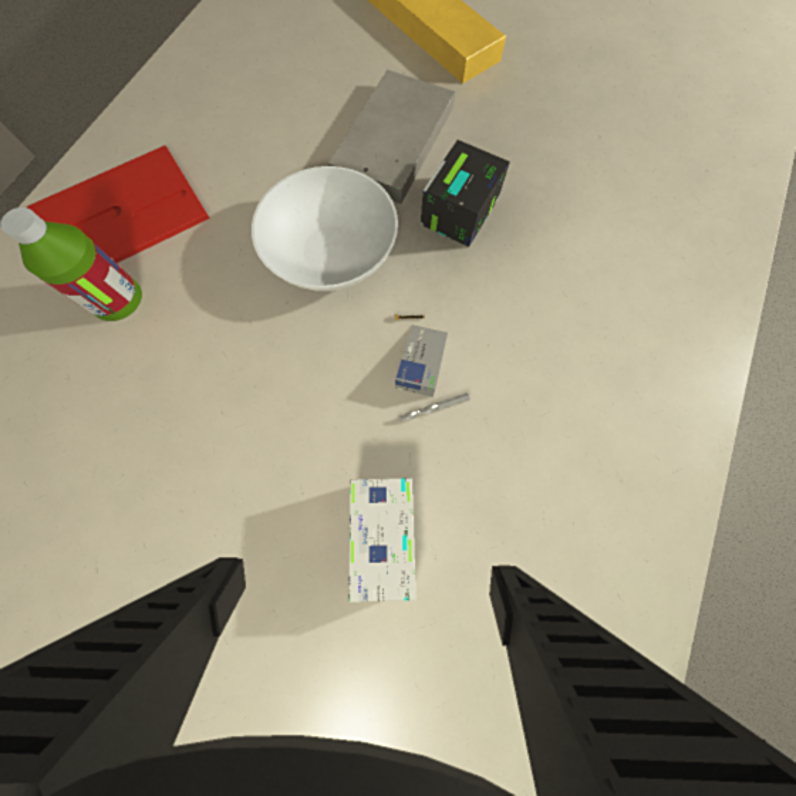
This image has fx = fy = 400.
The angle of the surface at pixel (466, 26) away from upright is 90°.
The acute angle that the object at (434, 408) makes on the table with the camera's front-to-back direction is 71°.
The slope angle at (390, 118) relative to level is 0°.
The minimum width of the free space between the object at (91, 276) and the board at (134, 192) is 16 mm.
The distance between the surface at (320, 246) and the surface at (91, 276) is 250 mm.
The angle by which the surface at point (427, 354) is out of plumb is 70°.
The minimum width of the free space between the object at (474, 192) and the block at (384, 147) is 38 mm.
